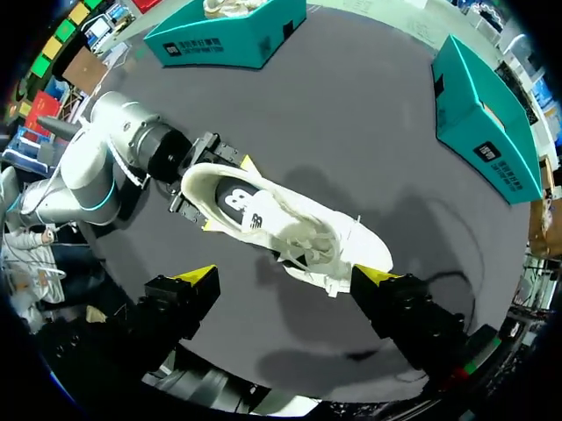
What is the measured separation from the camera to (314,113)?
0.301 meters

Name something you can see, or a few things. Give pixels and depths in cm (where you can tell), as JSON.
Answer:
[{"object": "teal shoebox", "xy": [484, 114]}, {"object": "insole", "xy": [234, 201], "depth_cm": 25.1}]

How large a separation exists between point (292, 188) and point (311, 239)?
4.33 inches

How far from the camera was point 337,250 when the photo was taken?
190 millimetres

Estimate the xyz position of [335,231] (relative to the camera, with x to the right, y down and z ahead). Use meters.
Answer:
(0.054, 0.032, 0.191)

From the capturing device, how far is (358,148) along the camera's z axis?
0.933 ft

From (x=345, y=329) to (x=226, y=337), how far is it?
21.4 cm

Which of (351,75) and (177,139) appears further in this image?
(351,75)

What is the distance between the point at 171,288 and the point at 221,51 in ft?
1.438

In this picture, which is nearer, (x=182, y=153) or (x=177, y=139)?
(x=177, y=139)

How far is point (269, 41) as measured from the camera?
0.946 feet

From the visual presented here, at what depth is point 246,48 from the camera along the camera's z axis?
272 millimetres

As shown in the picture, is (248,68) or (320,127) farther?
(248,68)

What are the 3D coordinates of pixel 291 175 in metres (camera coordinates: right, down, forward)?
(0.010, -0.041, 0.291)

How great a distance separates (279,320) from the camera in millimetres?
261

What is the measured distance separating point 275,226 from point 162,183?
0.269 m

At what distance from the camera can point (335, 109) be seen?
0.298 meters

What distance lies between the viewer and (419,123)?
277 mm
